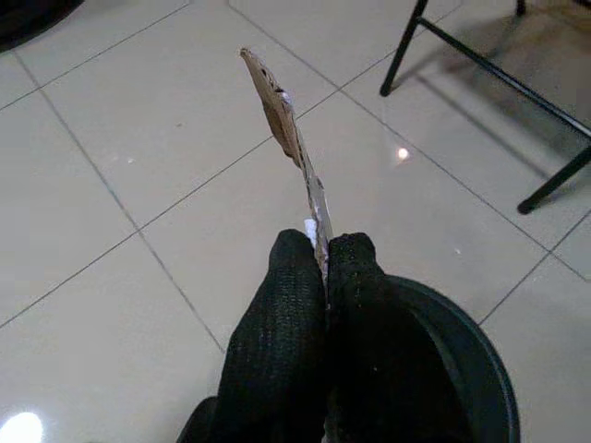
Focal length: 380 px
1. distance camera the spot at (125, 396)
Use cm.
~60.7 cm.
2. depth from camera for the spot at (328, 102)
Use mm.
~829 mm.
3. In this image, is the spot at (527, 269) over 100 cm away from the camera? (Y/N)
N.
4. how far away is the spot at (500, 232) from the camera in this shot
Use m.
~0.667 m.
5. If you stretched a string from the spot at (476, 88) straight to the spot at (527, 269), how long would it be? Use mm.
~412 mm.
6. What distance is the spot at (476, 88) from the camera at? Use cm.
~81.2 cm.
